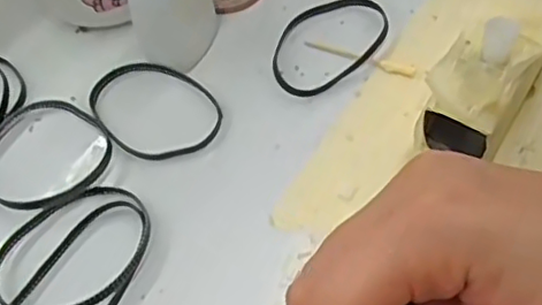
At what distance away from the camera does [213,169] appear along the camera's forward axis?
307 millimetres

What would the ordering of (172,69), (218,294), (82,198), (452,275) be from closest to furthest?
(452,275), (218,294), (82,198), (172,69)

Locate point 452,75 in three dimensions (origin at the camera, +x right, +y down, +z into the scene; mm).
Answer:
(76, -32, 278)

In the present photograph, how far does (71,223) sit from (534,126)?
0.209 meters

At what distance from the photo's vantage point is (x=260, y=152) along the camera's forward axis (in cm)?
31.0

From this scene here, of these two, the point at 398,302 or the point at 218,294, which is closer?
the point at 398,302

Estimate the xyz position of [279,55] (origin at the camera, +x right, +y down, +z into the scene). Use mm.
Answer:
(4, -49, 342)

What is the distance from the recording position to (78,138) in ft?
1.067

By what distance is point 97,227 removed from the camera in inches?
11.67

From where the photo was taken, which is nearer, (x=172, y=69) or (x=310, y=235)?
(x=310, y=235)

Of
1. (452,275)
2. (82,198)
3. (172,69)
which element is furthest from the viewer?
(172,69)

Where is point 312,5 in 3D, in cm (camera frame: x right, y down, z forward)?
(2.2, -7.9, 36.0)

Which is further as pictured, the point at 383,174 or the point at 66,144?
the point at 66,144

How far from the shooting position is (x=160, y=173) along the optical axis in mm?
310

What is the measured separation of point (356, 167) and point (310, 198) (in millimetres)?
25

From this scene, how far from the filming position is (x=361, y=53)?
337mm

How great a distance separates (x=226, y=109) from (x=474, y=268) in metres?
0.180

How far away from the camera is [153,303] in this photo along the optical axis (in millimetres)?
275

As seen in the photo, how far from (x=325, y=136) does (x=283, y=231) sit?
5.1cm

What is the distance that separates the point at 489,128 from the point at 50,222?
0.622ft

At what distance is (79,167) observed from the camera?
316mm

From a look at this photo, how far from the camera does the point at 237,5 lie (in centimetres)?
36.2

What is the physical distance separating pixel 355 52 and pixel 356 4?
3.2cm
